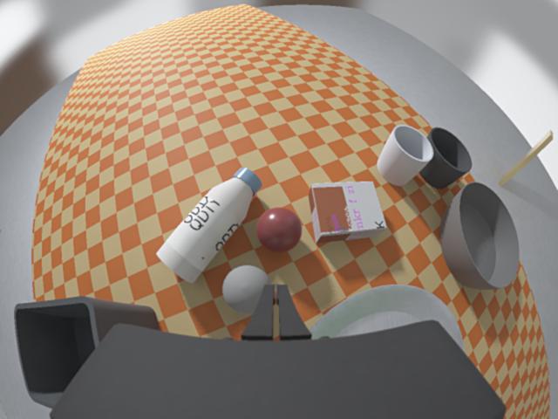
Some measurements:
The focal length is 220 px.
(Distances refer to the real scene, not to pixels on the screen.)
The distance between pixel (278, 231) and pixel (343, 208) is 7.3 centimetres.
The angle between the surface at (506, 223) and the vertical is 6 degrees.
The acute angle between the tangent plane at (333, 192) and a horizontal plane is 0 degrees.
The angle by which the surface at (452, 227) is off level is 83 degrees.
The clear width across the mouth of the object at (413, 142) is 5.3 centimetres.
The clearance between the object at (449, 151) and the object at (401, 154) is 1.0 centimetres.
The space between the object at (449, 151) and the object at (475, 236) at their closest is 1.4 centimetres.
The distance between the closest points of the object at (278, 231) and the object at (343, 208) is 1.6 centimetres.
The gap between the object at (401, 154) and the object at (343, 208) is 3.9 centimetres.
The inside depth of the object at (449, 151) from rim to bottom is 5.1 centimetres.
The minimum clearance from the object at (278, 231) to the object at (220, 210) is 1.4 centimetres.
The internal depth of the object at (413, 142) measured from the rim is 5.5 centimetres.
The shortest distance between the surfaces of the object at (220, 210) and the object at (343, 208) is 5.1 centimetres.
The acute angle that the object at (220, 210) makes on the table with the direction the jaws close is 55 degrees.
